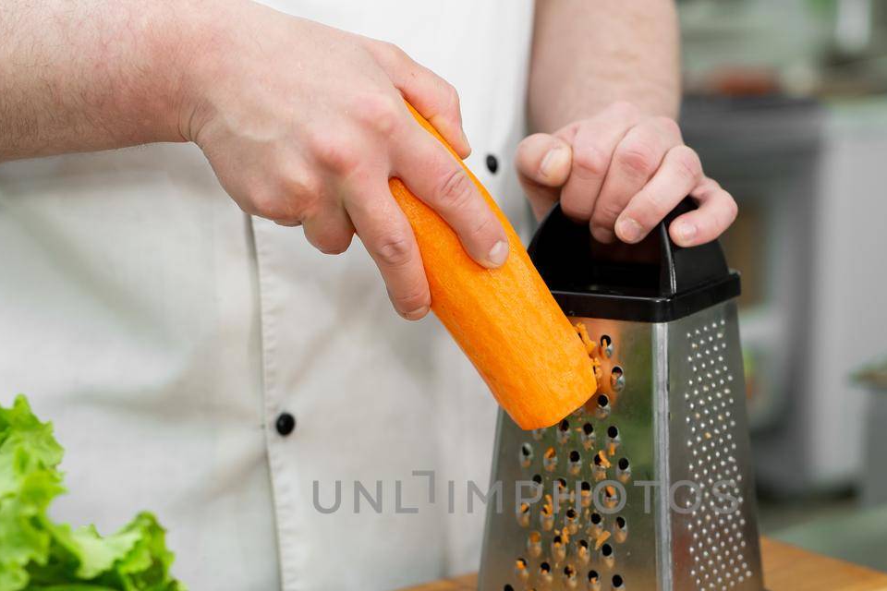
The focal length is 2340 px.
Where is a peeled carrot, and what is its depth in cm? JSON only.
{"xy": [502, 317], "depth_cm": 106.5}
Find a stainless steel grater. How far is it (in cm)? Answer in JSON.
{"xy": [630, 468], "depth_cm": 111.1}
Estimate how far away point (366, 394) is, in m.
1.280
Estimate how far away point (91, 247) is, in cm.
120.6
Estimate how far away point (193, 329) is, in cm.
122.6
